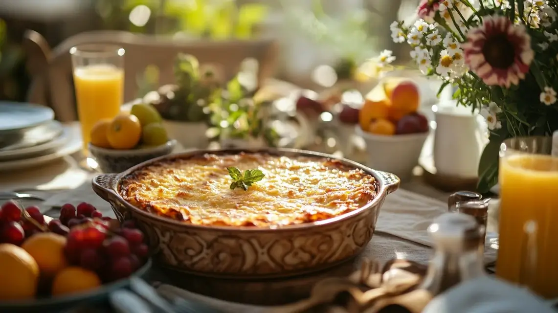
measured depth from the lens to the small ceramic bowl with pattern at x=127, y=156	1123 mm.
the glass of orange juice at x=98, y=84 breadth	72 mm.
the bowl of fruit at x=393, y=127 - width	99 mm.
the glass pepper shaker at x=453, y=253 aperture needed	46 mm.
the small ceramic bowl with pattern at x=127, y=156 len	101 mm.
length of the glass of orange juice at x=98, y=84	165 mm.
